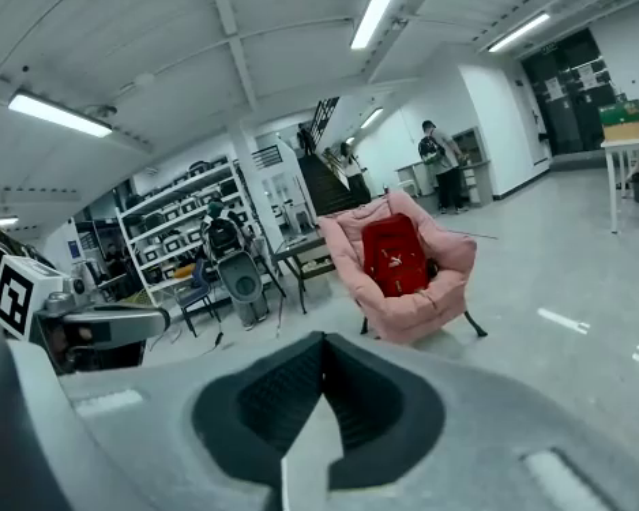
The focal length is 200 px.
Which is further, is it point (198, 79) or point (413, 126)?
point (413, 126)

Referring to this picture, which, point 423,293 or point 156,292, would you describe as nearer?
point 423,293

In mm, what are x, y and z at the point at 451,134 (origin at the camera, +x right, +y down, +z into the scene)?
(2507, -2232, 3084)

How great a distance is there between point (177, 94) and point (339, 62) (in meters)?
2.439

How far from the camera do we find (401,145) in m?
4.590

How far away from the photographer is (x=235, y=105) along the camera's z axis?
9.030 feet

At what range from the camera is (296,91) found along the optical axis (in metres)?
2.871

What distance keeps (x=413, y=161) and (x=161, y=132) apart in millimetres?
5298

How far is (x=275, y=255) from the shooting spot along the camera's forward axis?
1.884 meters

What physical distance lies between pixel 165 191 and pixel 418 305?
3363 millimetres

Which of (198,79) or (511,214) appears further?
(511,214)

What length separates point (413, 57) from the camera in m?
2.564

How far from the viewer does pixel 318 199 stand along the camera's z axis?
5484 millimetres

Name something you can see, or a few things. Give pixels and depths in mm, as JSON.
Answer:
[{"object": "backpack", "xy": [394, 255], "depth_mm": 1029}]

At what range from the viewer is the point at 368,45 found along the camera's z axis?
2.101 metres

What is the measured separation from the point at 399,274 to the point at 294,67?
316.9 centimetres

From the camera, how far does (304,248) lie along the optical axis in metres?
1.868

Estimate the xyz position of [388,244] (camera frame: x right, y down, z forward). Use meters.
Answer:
(0.358, -0.053, 1.029)
